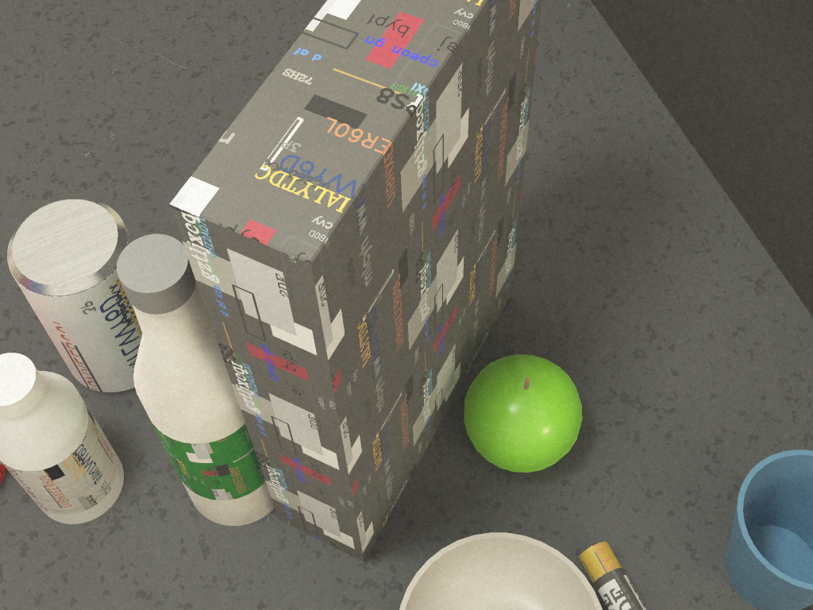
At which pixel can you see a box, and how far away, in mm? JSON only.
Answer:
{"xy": [364, 243], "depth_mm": 407}

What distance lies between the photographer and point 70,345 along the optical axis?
0.635 m

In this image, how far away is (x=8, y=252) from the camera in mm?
601

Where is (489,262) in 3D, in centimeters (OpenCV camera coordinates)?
(4.7, -2.4, 62.0)

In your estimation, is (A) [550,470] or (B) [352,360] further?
(A) [550,470]

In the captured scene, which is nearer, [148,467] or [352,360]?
[352,360]

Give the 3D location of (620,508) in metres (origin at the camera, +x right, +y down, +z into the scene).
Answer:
(0.125, 0.119, 0.639)

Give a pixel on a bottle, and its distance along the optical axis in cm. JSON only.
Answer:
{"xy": [190, 384], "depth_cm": 50.7}

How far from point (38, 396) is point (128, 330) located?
3.77 inches

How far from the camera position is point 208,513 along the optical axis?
0.631 m

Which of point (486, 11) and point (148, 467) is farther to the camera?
point (148, 467)

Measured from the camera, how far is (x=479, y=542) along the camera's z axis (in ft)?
1.975

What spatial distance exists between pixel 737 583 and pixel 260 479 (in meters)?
0.269

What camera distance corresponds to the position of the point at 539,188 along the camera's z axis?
76.5 cm

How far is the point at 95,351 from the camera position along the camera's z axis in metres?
0.639

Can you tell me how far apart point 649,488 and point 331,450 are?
0.233 meters

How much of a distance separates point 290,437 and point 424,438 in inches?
5.74

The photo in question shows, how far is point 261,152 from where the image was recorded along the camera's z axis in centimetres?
39.1

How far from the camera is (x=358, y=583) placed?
0.620m
